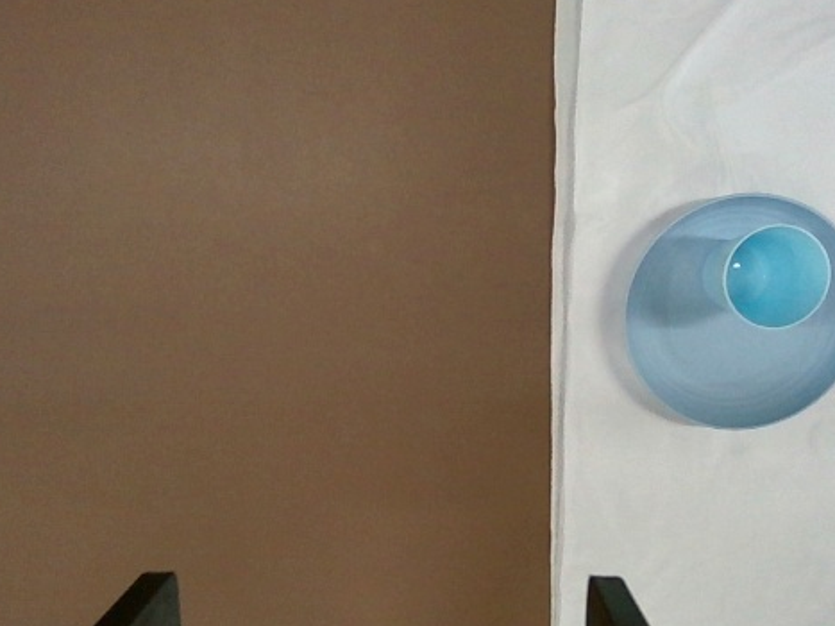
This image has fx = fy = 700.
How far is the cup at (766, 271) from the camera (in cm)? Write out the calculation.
Actual span: about 8.4 cm
Edges: (751, 231), (787, 326)
Apparent span = sqrt((787 - 751)^2 + (326 - 231)^2) = 102 px
Distance = focal length * actual span / apparent span = 700 * 8.4 / 102 = 57.6 cm
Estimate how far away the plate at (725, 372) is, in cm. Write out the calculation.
Actual span: about 19.7 cm
Edges: (658, 397), (830, 225)
Apparent span = sqrt((830 - 658)^2 + (397 - 225)^2) = 243 px
Distance = focal length * actual span / apparent span = 700 * 19.7 / 243 = 56.7 cm
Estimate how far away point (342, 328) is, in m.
0.622
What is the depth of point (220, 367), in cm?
63.6
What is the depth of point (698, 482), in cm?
62.0
